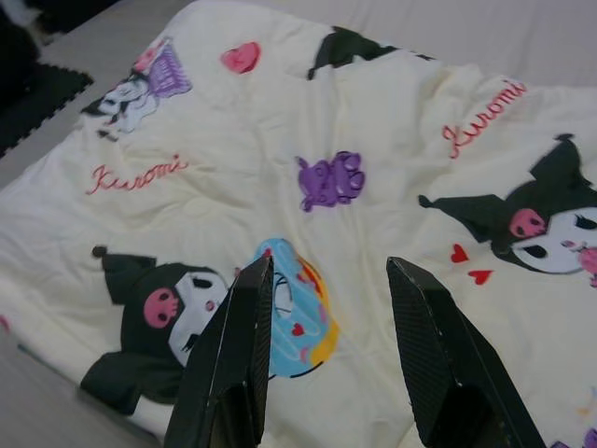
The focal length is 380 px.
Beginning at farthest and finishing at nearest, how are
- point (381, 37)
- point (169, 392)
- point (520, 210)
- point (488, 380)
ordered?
point (381, 37)
point (520, 210)
point (169, 392)
point (488, 380)

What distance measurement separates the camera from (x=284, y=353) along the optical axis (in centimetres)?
36.8

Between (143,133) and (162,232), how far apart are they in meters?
0.189

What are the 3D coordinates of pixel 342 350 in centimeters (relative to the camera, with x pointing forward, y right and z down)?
(37.2, 4.3, 12.2)

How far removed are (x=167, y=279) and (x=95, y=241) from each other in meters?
0.116

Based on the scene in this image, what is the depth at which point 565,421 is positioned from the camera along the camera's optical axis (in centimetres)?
31.6

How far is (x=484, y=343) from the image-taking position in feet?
0.255

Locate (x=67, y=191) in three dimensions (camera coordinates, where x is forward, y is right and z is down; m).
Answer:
(0.519, -0.309, -0.043)

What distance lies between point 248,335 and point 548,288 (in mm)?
408

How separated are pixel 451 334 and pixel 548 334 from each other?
0.360m

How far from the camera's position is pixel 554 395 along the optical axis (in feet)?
1.083

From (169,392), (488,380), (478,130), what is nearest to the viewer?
(488,380)

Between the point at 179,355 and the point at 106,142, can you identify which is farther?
the point at 106,142

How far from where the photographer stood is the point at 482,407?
0.069 meters

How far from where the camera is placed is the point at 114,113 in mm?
607

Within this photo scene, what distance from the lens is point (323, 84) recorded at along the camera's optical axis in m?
0.596

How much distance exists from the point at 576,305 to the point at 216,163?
442mm

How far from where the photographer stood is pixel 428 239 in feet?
1.476

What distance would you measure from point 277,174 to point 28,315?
1.085ft

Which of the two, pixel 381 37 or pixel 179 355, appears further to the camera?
pixel 381 37

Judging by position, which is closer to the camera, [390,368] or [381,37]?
[390,368]

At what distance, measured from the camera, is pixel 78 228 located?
48.2cm

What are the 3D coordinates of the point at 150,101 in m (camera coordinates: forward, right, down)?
(0.612, -0.234, -0.194)
